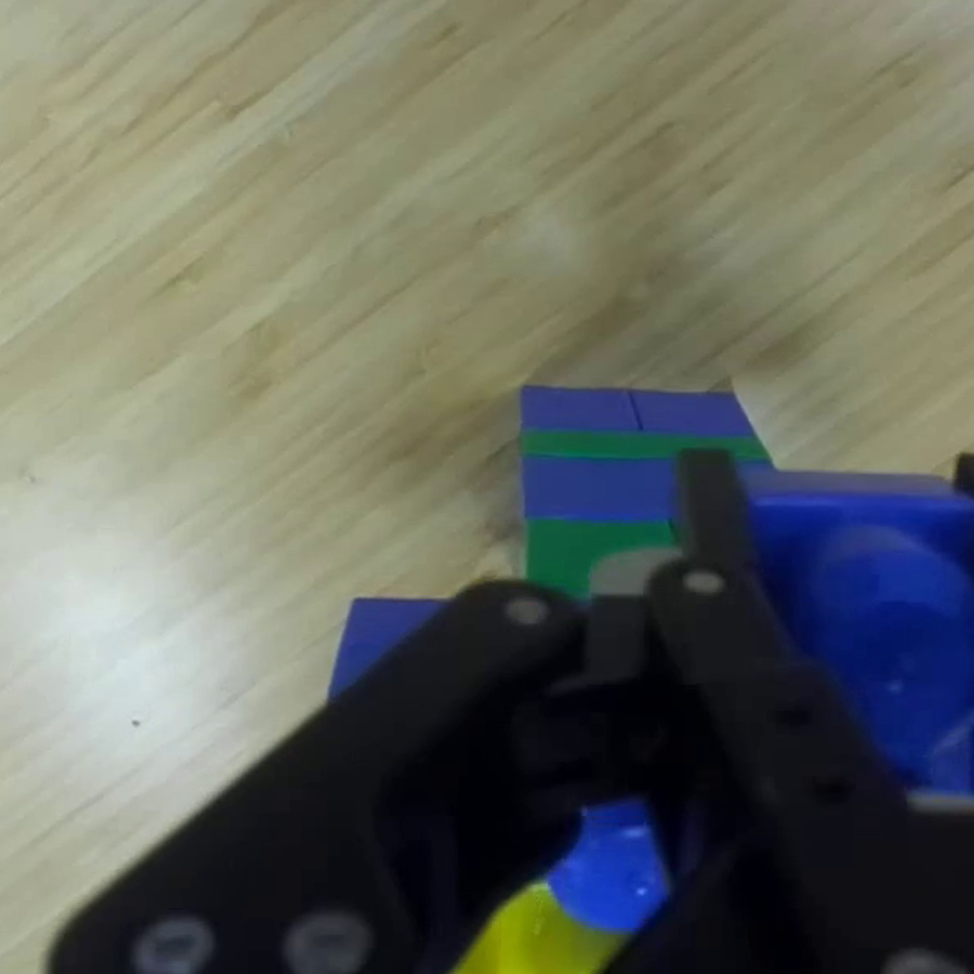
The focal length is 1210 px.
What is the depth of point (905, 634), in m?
0.139
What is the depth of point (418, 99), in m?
0.322
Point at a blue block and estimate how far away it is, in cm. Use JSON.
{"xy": [558, 408], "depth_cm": 33.1}
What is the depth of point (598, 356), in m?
0.347
